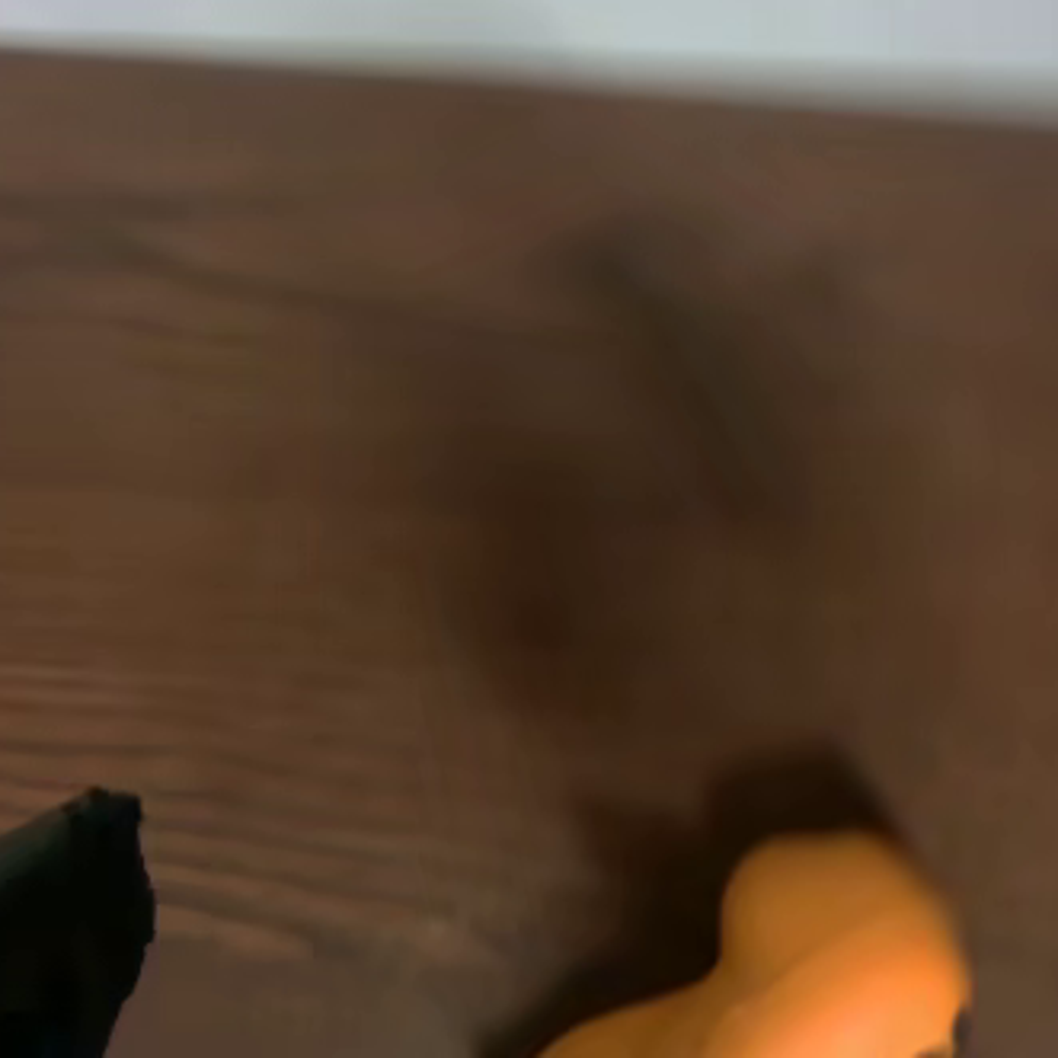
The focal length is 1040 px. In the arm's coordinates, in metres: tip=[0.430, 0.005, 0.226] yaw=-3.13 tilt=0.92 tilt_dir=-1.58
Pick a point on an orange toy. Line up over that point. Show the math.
Orange toy: at (835, 982)
Where the gripper would land: (592, 953)
Offset right in the image ≈ 0.057 m
Offset up in the image ≈ -0.008 m
Image right, in the arm's axes = (cos(yaw), sin(yaw)) = (cos(-3.13), sin(-3.13)) = (-1.000, -0.012)
Image up, in the arm's axes = (-sin(yaw), cos(yaw)) = (0.012, -1.000)
Move = offset right × image right + offset up × image up = 0.057 × (-1.000, -0.012) + (-0.008) × (0.012, -1.000) = (-0.057, 0.007) m
Target = tip + move = (0.430, 0.005) + (-0.057, 0.007) = (0.373, 0.012) m
Distance to move = √((-0.057)² + 0.007²) = 0.057 m
Lined up before moving (within 0.02 m)? 0.057 ≥ 0.02, so no
